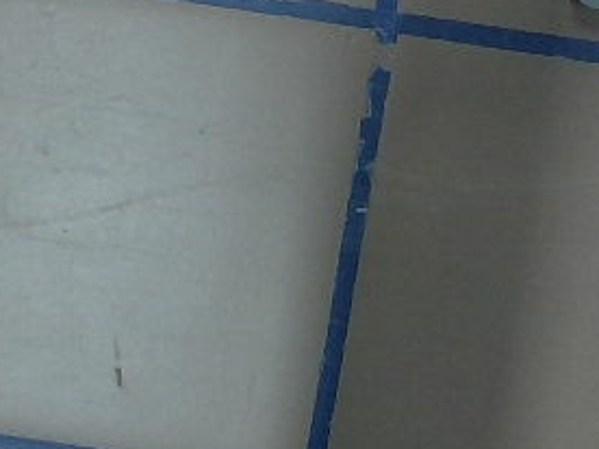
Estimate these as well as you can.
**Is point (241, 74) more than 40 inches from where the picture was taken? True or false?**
False.

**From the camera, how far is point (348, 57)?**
~18.4 inches.

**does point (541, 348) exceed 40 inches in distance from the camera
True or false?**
False.

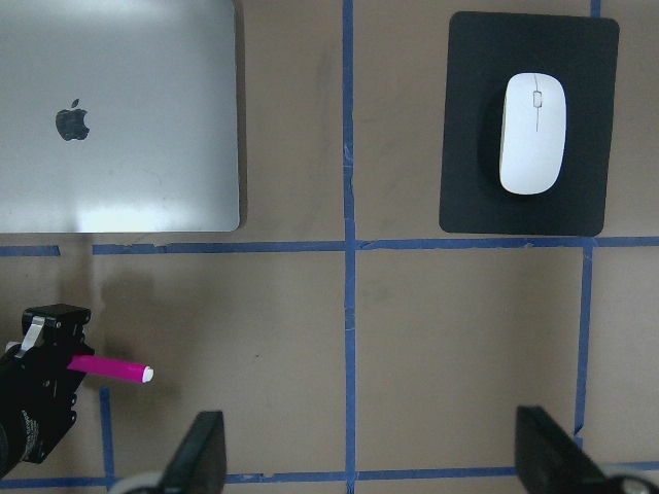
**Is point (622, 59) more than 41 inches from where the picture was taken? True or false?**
False.

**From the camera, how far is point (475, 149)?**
~18.3 inches.

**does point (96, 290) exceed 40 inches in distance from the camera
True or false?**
False.

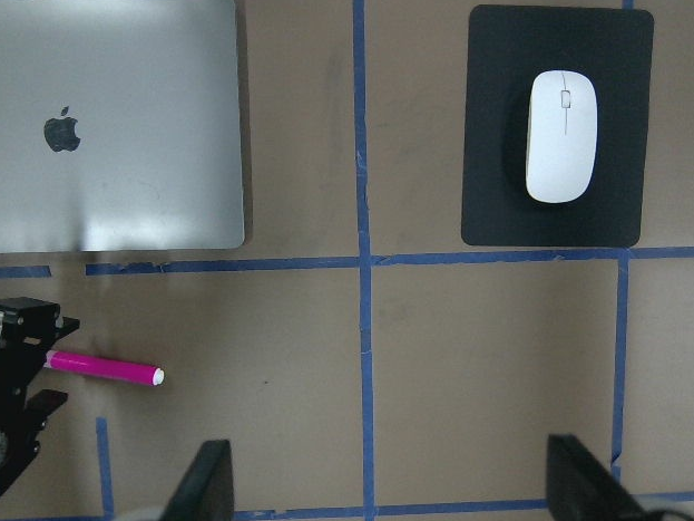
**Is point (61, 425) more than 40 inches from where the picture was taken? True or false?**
False.

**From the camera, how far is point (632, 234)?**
~18.7 inches.

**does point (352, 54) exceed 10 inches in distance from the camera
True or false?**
True.

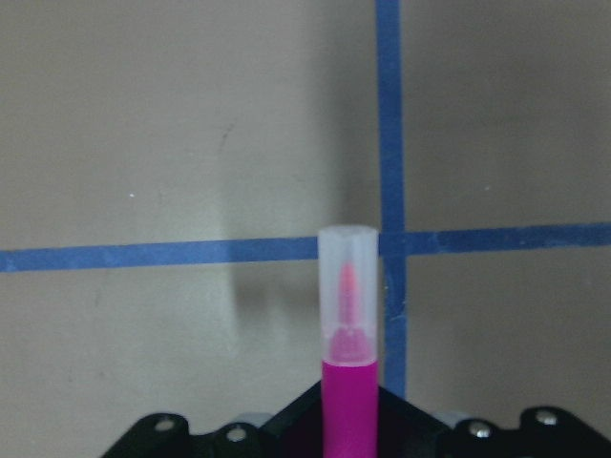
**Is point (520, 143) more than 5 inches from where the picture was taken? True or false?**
True.

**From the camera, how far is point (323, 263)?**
~5.8 inches.

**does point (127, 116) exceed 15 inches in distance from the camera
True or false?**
False.

